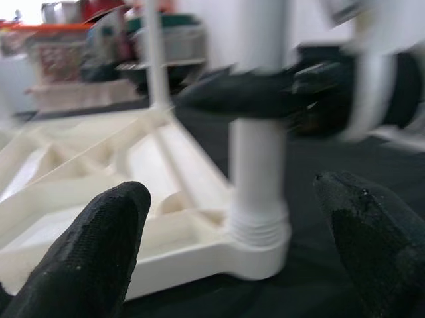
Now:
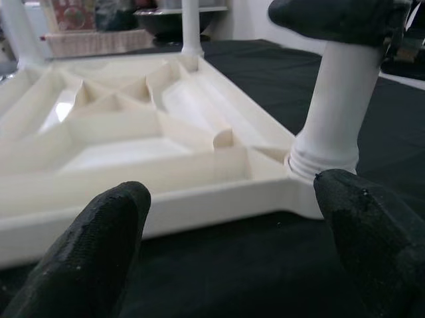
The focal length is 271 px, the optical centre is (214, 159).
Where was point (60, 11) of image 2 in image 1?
[47, 65]
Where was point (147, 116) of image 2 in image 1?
[104, 182]
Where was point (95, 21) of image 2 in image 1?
[81, 73]
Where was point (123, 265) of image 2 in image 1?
on the gripper
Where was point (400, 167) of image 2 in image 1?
hidden
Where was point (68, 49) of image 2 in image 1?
[53, 101]
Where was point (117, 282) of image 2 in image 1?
on the gripper
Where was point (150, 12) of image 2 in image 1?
[131, 65]
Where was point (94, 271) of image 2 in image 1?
on the gripper
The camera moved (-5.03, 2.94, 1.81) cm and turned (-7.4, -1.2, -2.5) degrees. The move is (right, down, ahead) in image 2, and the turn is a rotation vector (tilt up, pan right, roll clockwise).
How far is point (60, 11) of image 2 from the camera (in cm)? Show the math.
In image 1: (47, 65)
Lens distortion: small
Corrected for the turn = (47, 65) rotated by (7.4, 1.2, 2.5) degrees = (51, 18)
Shift in x = 51 − 60 = -9 px, too small to triangulate
Depth ≈ 108.3 cm
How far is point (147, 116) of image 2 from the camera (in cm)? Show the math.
In image 1: (104, 182)
Lens distortion: small
Corrected for the turn = (104, 182) rotated by (7.4, 1.2, 2.5) degrees = (111, 142)
Shift in x = 111 − 147 = -36 px
Pixels from centre = 111 − 214 = -103 px
Depth = (focal length × move right − pixels from centre × move ahead) / shift = (271 × (-5.03) − (-103) × 1.81) / (-36) = (-1363.13 − (-186.43)) / (-36) = -1176.7 / (-36) = 32.7 cm
